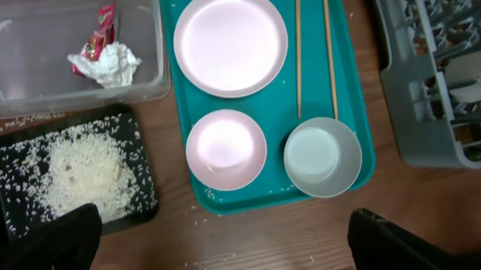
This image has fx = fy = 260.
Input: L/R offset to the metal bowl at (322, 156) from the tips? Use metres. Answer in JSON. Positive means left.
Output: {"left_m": -0.160}
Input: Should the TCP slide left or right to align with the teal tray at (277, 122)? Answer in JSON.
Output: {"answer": "right"}
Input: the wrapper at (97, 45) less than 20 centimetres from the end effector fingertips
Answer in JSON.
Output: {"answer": false}
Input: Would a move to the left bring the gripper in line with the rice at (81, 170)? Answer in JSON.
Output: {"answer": true}
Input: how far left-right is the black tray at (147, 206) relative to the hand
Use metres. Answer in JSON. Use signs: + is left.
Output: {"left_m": 0.129}
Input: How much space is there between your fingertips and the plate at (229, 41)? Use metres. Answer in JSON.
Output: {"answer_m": 0.388}
